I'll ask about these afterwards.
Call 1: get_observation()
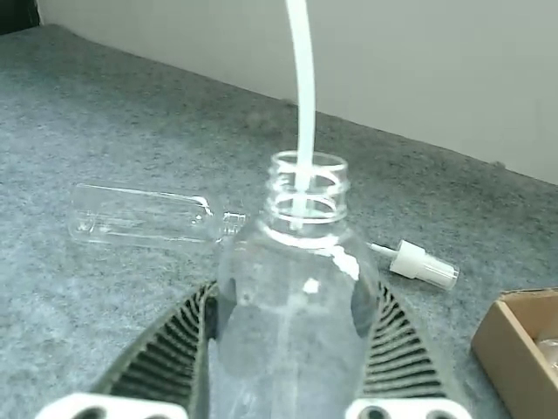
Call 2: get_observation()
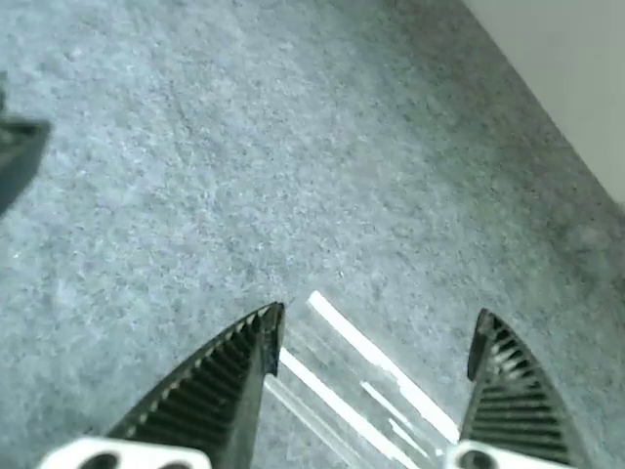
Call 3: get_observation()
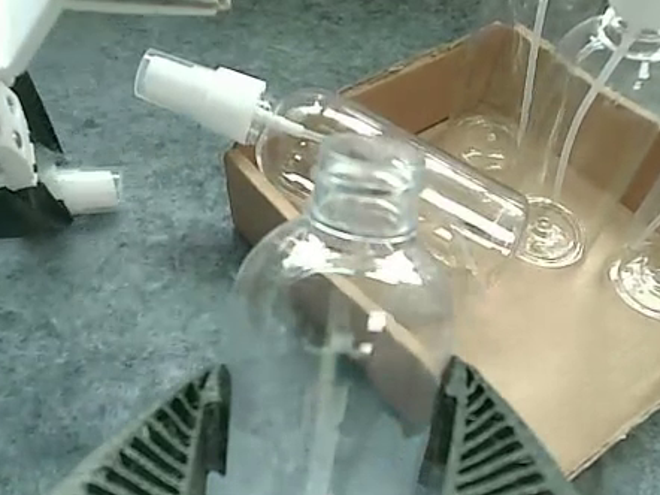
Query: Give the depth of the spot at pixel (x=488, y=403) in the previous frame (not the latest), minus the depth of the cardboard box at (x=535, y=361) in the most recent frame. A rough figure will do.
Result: -6 inches
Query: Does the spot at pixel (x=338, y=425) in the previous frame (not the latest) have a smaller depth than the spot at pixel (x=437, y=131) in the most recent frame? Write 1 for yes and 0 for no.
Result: 1
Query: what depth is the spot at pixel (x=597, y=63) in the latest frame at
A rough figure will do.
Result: 8 inches
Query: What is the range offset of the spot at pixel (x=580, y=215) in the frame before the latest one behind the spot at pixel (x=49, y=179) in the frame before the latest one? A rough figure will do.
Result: 5 inches
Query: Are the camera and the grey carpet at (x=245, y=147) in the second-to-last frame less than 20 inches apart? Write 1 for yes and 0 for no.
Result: 1
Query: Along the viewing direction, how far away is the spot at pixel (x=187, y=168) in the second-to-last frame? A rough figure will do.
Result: 8 inches
